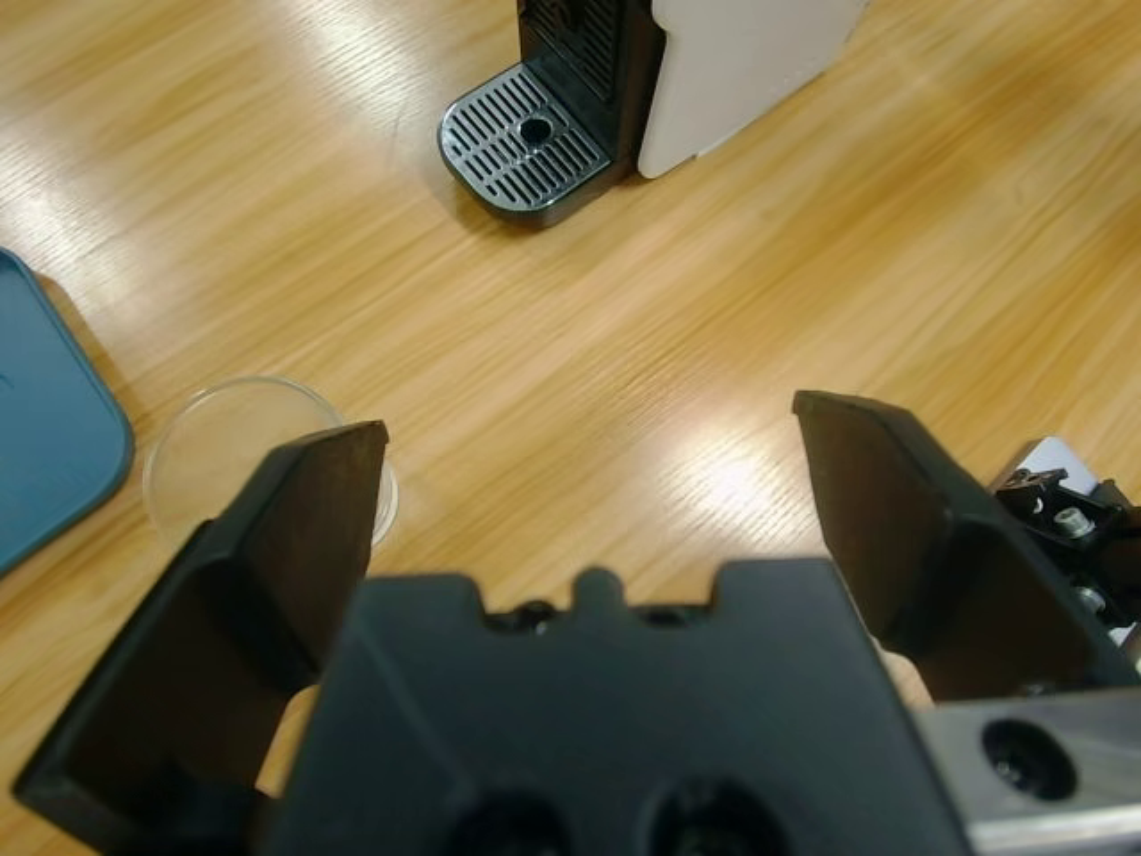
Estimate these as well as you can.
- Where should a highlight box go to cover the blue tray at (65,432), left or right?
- Left.
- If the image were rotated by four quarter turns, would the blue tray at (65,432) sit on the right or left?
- Left.
